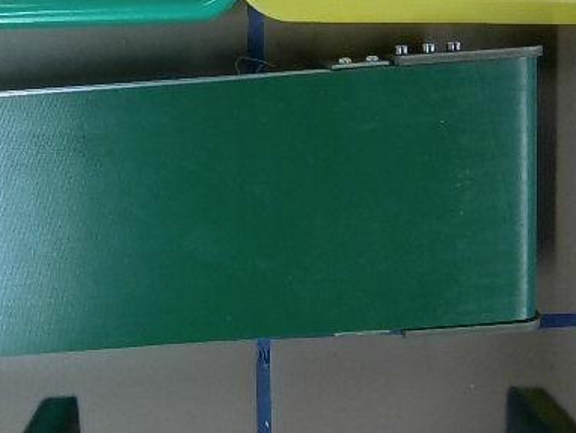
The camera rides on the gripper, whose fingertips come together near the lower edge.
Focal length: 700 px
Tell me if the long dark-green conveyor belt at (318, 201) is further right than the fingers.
yes

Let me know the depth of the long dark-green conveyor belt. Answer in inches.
about 15.3 inches

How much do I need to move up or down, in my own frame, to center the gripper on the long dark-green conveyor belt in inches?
up: 0.4 inches

